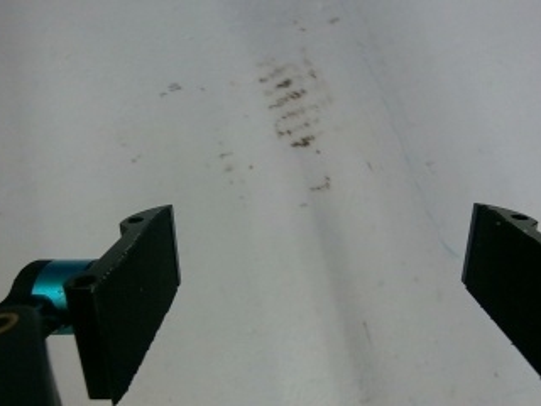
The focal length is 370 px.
| point (63, 190) depth estimate | 26.6 centimeters |
| point (330, 22) z-depth | 26.7 centimeters |
| range to point (120, 371) | 7.1 centimeters |
| point (78, 186) camera range | 26.5 centimeters |
| point (92, 181) camera depth | 26.4 centimeters |
| point (212, 366) observed depth | 23.3 centimeters |
